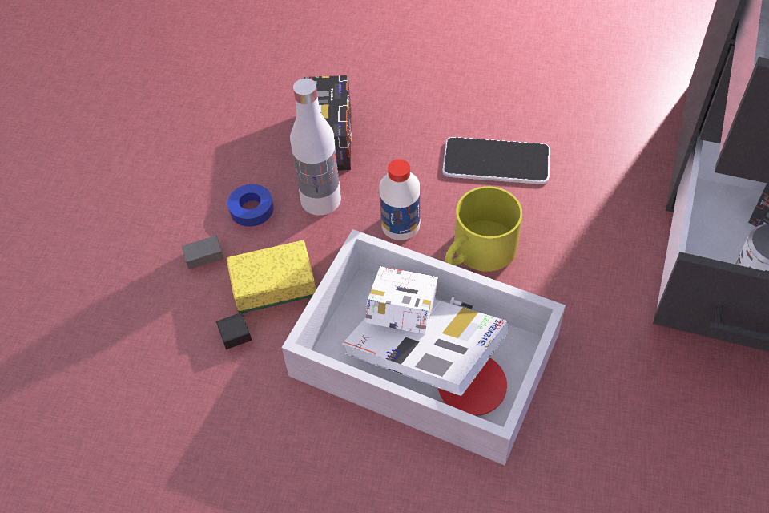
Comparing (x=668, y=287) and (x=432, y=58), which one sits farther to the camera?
(x=432, y=58)

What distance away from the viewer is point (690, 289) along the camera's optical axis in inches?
44.50

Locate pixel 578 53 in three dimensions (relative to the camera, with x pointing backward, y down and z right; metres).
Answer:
(-1.526, -0.339, 0.324)

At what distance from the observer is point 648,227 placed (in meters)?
1.31

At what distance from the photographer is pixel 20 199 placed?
4.534ft

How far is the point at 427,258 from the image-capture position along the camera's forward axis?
1.20 meters

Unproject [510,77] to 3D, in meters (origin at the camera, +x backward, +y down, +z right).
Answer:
(-1.498, -0.294, 0.207)

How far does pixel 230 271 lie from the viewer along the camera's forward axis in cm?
124.5

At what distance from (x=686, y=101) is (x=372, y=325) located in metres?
0.65

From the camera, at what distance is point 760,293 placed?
1.09m

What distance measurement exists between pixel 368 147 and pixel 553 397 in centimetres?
49.5

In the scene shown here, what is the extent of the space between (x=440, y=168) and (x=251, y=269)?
340mm

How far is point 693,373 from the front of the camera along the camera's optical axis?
1176 millimetres

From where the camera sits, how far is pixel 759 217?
1.28 meters

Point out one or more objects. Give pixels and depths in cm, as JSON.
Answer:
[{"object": "book", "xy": [433, 351], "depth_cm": 113.1}]

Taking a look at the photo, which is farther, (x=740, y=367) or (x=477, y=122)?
(x=477, y=122)

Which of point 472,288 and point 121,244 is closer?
point 472,288

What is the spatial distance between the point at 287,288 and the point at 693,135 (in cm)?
57.3
